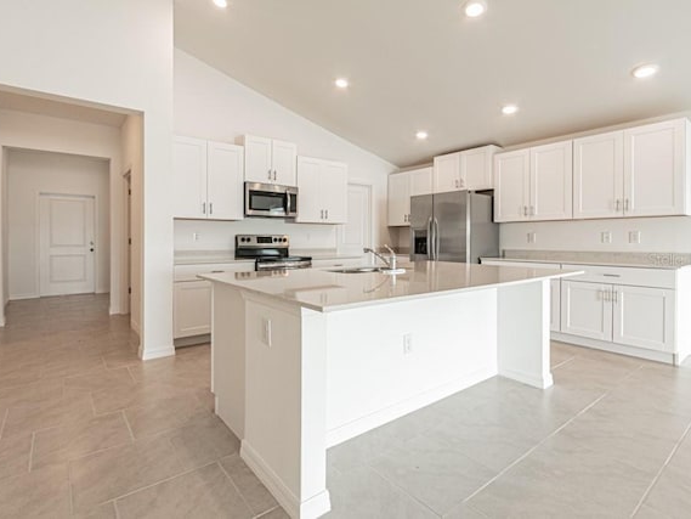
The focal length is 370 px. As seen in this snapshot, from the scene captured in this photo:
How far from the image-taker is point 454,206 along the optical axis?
14.9ft

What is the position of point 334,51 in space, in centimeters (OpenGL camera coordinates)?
(-11, 203, -359)

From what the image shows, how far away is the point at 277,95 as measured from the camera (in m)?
4.73

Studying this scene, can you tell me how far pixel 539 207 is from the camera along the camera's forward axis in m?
4.23

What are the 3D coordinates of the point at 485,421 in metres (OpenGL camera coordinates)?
(0.83, -0.96, -2.23)

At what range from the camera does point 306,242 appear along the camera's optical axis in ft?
17.2

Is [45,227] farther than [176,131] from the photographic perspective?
Yes

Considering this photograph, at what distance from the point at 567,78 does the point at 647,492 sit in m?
3.17

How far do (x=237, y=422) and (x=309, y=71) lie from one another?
358cm

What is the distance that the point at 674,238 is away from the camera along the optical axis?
3623mm

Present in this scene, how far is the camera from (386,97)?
4.23m

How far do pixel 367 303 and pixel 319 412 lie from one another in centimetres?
50

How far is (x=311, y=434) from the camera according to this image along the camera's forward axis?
140cm

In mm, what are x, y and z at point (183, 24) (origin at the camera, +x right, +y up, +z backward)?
(-1672, 2418, -3734)

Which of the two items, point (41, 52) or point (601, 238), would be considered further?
point (601, 238)

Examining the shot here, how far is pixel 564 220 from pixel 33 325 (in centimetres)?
637

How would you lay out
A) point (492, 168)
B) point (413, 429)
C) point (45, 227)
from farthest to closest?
point (45, 227)
point (492, 168)
point (413, 429)

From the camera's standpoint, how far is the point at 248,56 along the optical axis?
13.2 ft

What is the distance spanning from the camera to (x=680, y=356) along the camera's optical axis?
335 centimetres

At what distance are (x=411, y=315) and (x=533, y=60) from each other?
2.49 m

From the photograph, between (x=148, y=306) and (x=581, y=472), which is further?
(x=148, y=306)

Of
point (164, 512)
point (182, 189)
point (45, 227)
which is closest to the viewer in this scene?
point (164, 512)

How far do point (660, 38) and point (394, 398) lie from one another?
10.4ft
